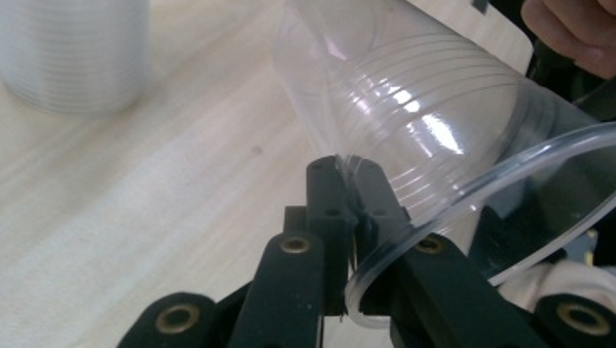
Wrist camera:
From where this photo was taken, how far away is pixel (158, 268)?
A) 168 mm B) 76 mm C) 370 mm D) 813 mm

A

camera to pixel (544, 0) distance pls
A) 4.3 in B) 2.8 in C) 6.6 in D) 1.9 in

C

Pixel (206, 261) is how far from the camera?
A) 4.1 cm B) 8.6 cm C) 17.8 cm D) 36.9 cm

C

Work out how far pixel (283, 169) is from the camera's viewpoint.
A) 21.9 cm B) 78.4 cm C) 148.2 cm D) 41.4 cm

A

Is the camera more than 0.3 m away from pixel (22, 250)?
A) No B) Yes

A

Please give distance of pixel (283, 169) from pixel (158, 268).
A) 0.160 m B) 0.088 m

B

